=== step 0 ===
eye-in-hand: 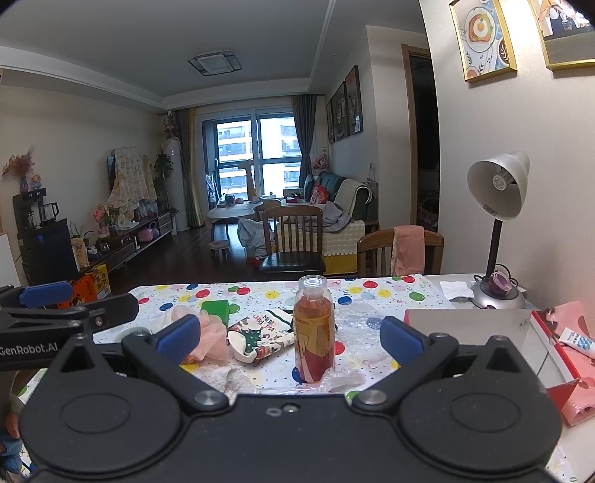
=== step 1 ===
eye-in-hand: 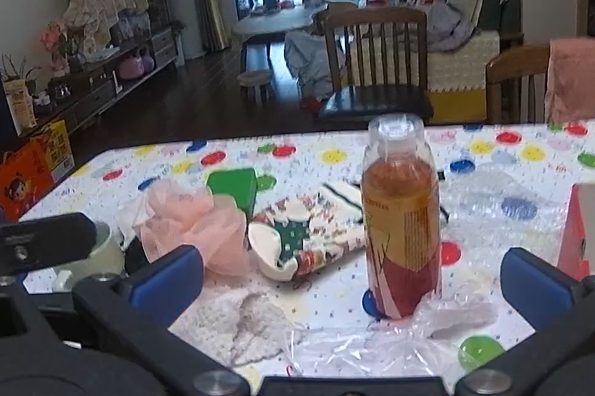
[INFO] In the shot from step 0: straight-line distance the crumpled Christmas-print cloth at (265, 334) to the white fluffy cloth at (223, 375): 169 mm
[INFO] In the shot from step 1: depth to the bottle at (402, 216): 352 mm
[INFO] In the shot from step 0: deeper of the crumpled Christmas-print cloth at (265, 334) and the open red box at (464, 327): the crumpled Christmas-print cloth
